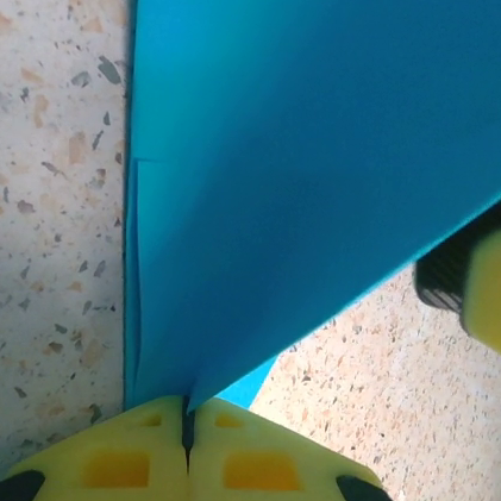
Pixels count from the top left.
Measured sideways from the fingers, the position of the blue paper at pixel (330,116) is 23 millimetres to the right.
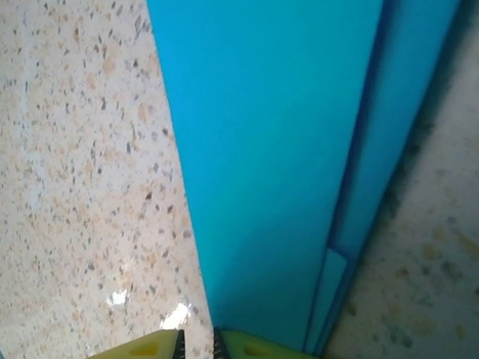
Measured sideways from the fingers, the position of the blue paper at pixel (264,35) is 11 millimetres to the right.
